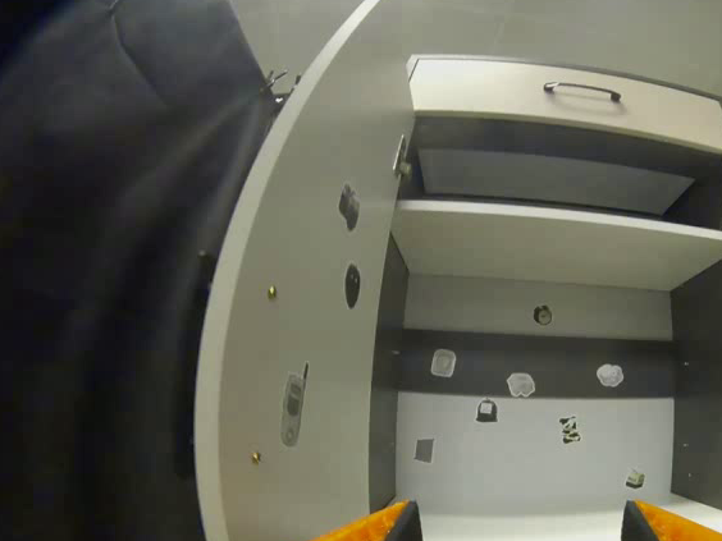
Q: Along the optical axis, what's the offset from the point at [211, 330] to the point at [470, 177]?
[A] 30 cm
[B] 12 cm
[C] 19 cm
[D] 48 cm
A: D
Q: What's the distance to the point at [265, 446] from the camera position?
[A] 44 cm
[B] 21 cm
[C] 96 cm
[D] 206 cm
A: B
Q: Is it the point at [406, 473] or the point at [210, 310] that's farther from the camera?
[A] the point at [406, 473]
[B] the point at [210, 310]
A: A
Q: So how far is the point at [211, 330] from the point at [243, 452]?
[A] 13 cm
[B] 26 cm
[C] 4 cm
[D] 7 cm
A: D
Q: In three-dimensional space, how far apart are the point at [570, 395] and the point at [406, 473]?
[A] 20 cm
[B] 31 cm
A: B
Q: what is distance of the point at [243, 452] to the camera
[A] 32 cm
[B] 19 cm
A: B
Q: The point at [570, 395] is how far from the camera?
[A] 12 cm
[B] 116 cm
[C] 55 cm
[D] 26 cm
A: C
